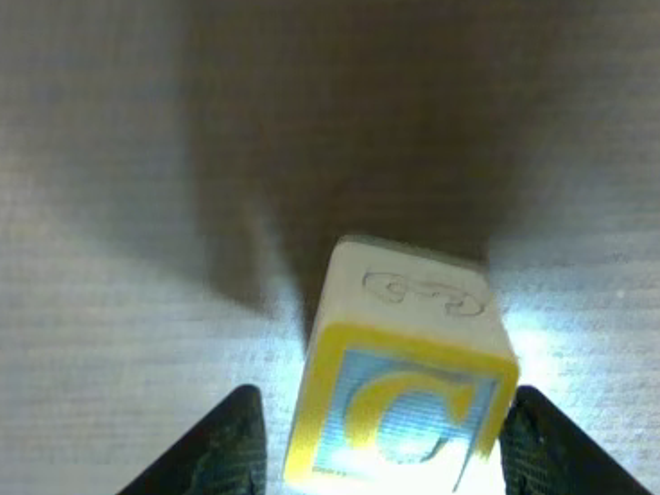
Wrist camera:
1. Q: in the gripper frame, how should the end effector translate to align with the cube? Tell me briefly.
About 0.6 centimetres right and 1.6 centimetres up.
